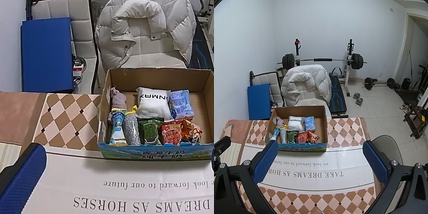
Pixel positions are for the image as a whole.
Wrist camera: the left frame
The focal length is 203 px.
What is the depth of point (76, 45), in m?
1.192
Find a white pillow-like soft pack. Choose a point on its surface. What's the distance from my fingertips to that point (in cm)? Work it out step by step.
Where the fingertips would meet: pixel (127, 137), depth: about 13.1 cm
White pillow-like soft pack: pixel (154, 102), depth: about 58.2 cm
Forward = object depth - fingertip depth = 58.2 - 13.1 = 45.1 cm
Right of the fingertips: about 7.7 cm
Down from the fingertips: about 1.5 cm
Distance = sqrt(forward^2 + right^2 + down^2) = sqrt(45.1^2 + 7.7^2 + 1.5^2) = 45.8 cm
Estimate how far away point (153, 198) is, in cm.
45.9
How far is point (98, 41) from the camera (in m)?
1.149
